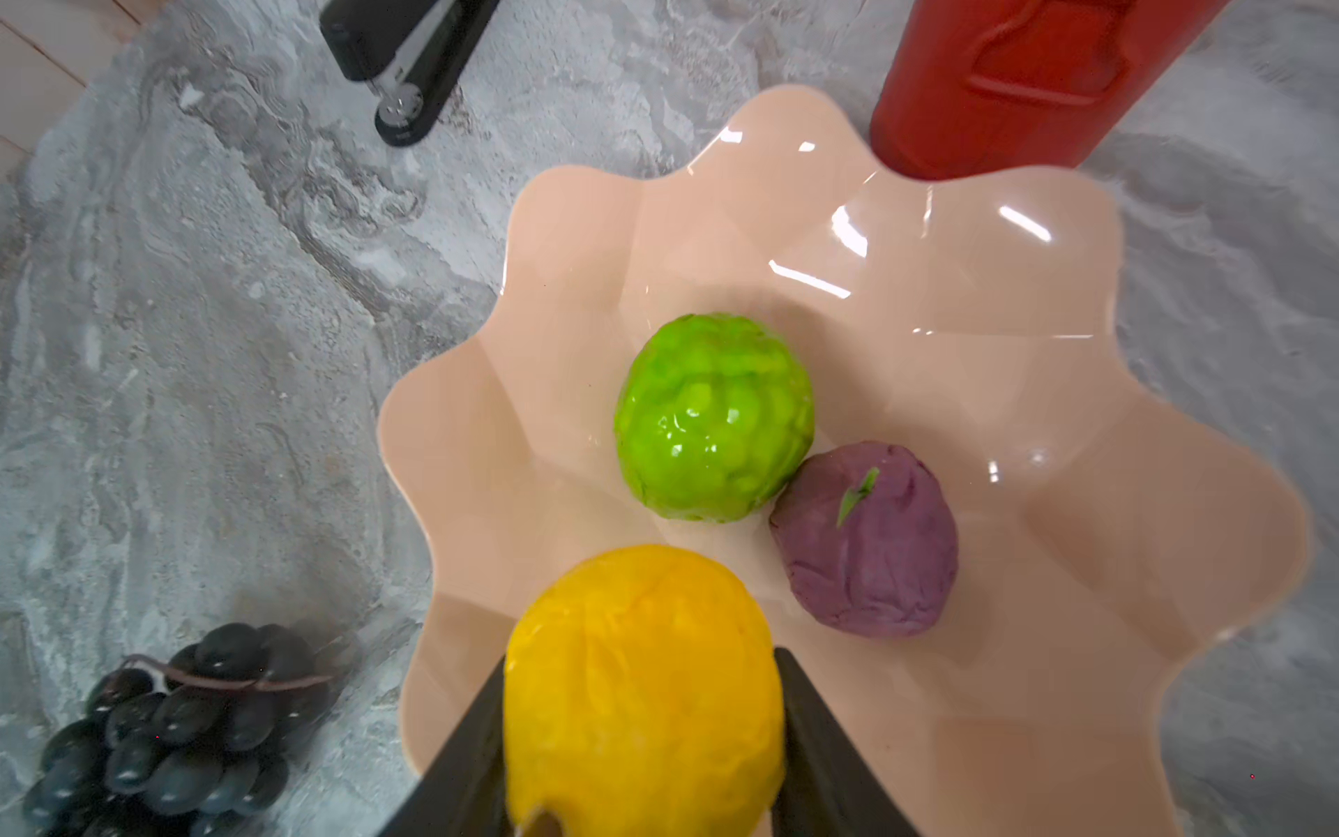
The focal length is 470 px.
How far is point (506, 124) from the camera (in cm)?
27.6
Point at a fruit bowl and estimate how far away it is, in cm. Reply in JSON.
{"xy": [936, 294], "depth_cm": 17.2}
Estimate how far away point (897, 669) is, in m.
0.159
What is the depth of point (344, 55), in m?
0.240
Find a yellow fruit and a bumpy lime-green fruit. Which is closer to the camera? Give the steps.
Yellow fruit: at (644, 722), depth ≈ 6.1 cm
Bumpy lime-green fruit: at (713, 420), depth ≈ 13.5 cm
Compare the depths: 6.1 < 13.5
Answer: yellow fruit
